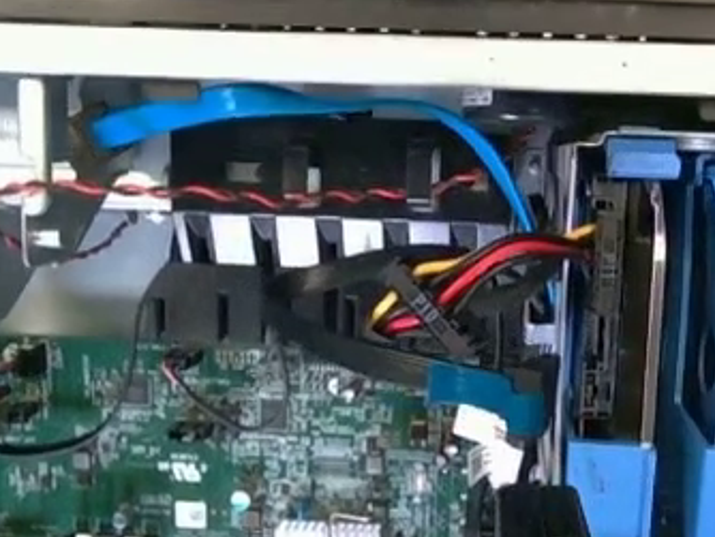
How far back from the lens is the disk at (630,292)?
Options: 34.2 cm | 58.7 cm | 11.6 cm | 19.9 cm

19.9 cm

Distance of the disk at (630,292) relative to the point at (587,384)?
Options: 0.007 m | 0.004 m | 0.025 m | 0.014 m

0.025 m

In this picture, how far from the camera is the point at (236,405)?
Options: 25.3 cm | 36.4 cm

36.4 cm

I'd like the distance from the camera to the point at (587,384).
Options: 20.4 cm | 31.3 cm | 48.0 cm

20.4 cm

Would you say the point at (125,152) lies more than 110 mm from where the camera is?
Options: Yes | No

Yes

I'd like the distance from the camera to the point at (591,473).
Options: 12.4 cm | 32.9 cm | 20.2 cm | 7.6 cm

20.2 cm

